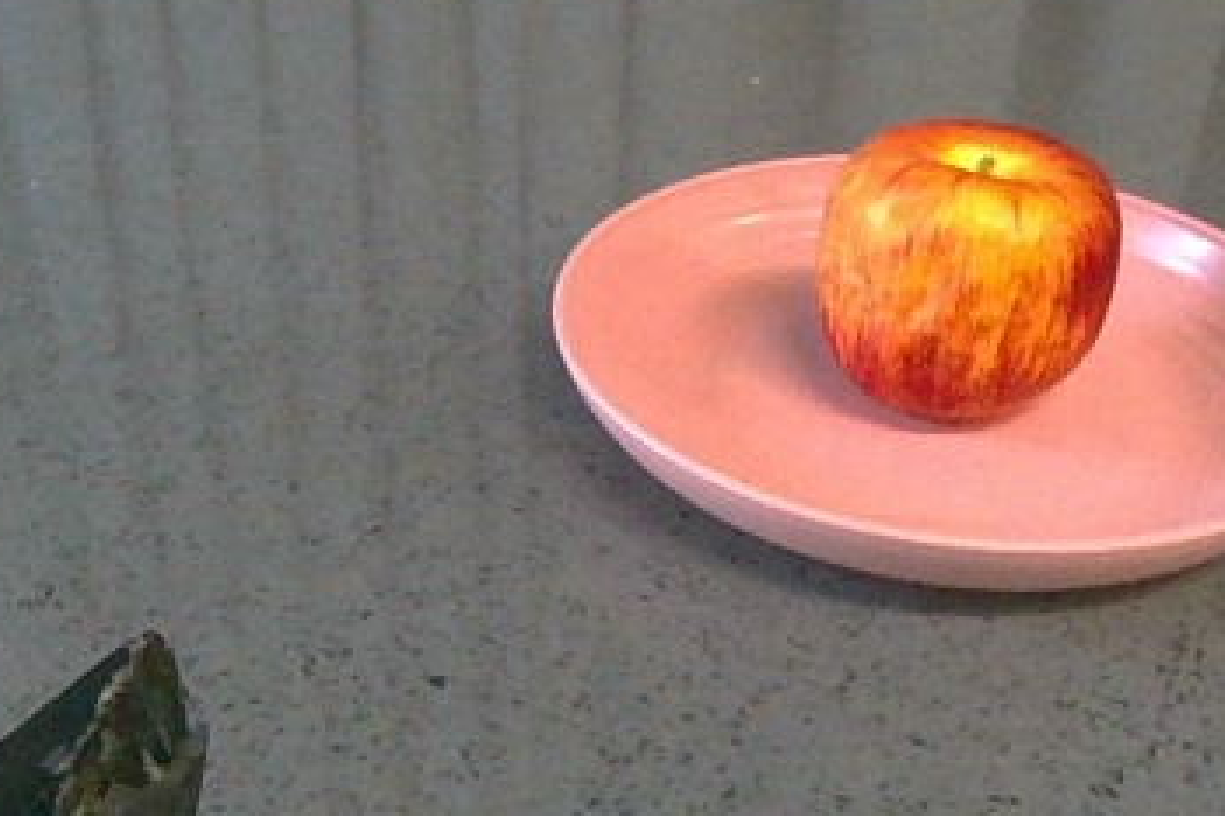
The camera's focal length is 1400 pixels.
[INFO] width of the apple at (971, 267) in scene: 6.5 cm.
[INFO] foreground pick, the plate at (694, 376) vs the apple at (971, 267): The apple.
